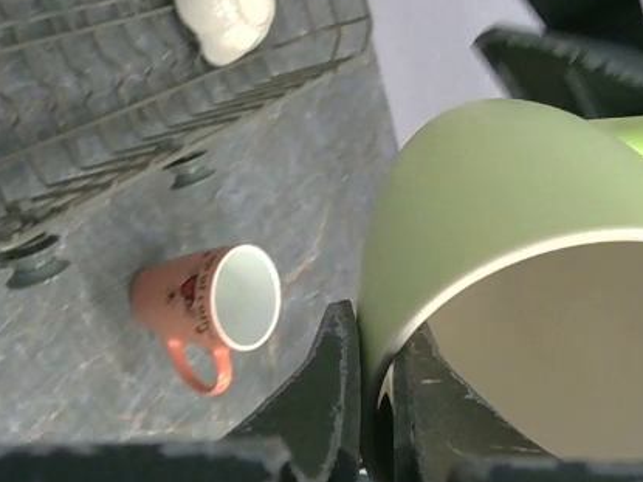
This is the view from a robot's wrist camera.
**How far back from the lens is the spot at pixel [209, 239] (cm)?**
Somewhere near 55.2 centimeters.

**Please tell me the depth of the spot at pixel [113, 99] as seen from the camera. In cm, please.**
The spot at pixel [113, 99] sits about 48.0 centimeters away.

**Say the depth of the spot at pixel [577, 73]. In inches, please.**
It's roughly 9.5 inches from the lens.

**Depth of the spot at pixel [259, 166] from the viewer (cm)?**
Looks like 61.0 centimeters.

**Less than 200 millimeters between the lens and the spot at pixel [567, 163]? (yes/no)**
yes

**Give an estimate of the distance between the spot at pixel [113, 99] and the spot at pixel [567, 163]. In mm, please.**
Around 417 millimeters, point to point.

